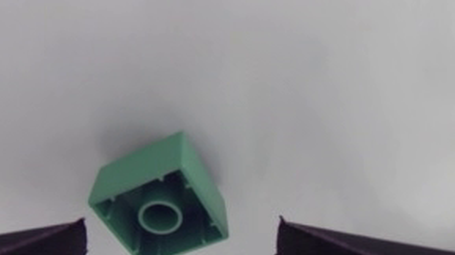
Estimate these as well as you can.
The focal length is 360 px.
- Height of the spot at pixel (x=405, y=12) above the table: 0.0 cm.
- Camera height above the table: 10.2 cm.
